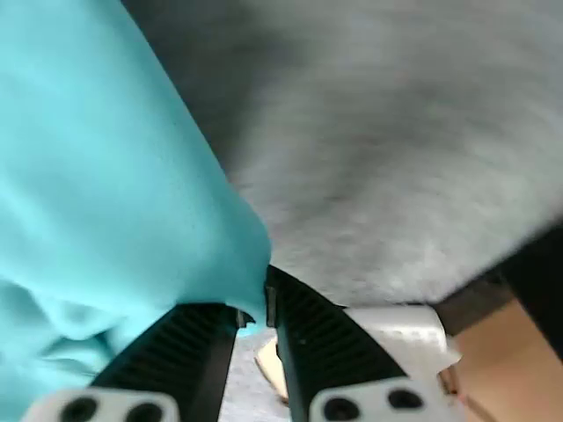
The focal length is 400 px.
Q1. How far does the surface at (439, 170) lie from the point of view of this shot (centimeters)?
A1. 18.1

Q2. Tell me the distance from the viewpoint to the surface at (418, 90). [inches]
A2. 6.2

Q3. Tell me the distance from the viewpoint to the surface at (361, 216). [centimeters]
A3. 19.5

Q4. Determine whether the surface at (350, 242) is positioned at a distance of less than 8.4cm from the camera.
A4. No.

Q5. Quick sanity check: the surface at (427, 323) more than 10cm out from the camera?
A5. Yes.

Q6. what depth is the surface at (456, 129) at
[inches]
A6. 6.7

